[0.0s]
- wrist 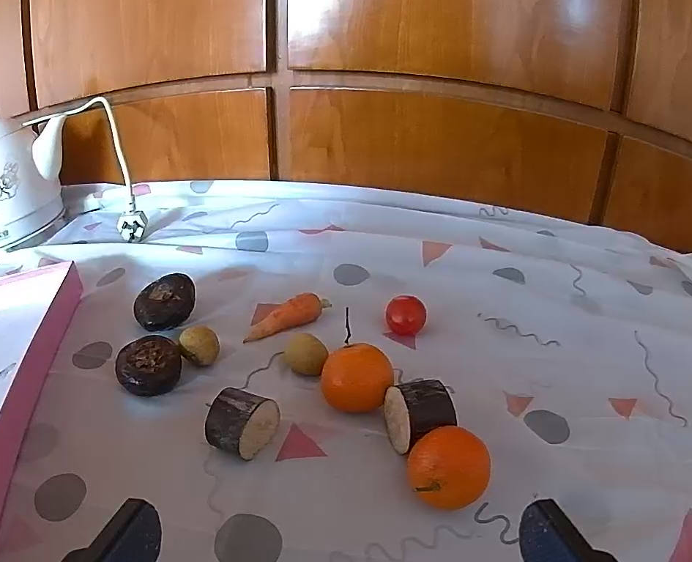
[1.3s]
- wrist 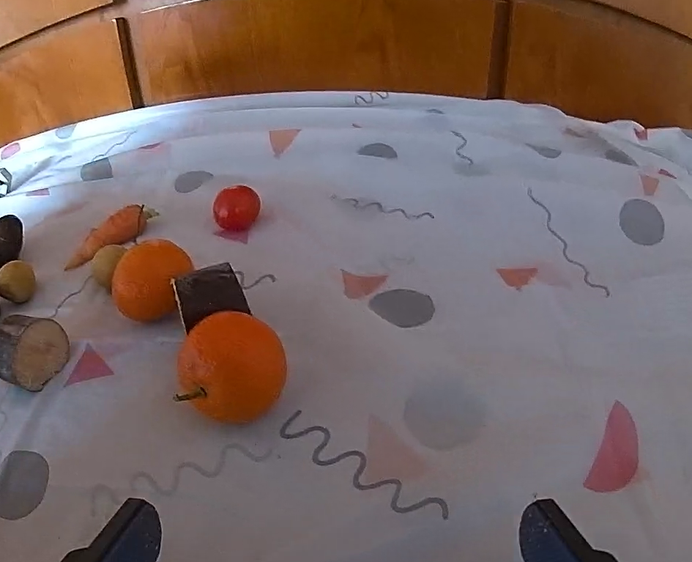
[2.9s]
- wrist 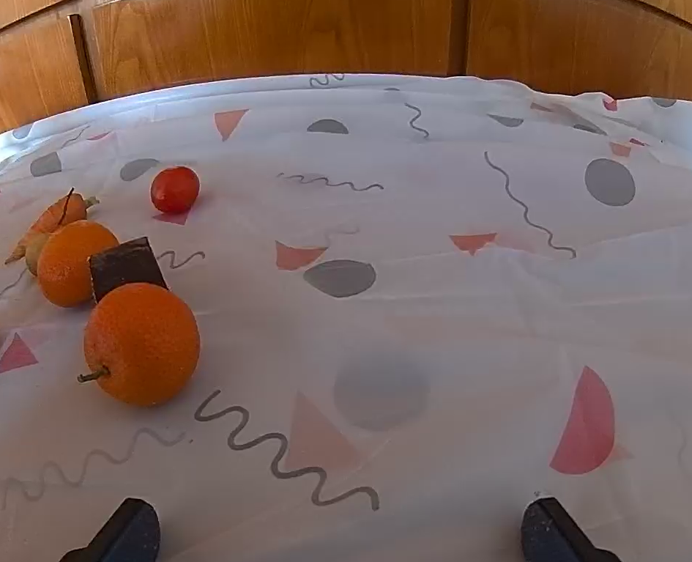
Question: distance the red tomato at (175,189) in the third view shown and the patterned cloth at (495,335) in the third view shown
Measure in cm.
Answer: About 18.7 cm

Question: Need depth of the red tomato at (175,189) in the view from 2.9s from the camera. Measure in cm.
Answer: About 24.1 cm

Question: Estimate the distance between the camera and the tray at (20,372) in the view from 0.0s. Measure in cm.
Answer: About 21.2 cm

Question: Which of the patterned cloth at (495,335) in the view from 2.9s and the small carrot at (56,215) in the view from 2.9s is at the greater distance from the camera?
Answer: The small carrot

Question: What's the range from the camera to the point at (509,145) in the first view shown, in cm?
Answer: About 47.2 cm

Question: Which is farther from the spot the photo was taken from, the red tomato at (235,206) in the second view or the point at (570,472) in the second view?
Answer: The red tomato at (235,206) in the second view

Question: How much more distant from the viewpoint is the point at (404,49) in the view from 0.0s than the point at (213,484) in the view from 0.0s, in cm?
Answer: About 24.7 cm

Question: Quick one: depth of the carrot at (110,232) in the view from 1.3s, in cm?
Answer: About 25.8 cm

